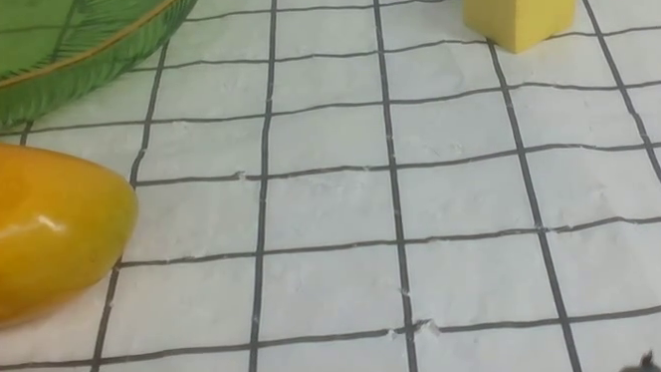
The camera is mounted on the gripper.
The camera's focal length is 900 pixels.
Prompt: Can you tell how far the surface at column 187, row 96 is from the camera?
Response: Approximately 39 centimetres.

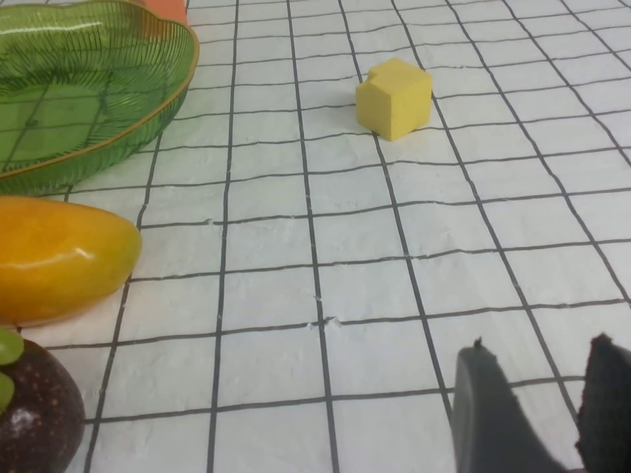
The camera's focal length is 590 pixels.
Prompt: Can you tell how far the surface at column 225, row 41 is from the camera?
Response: Approximately 52 centimetres.

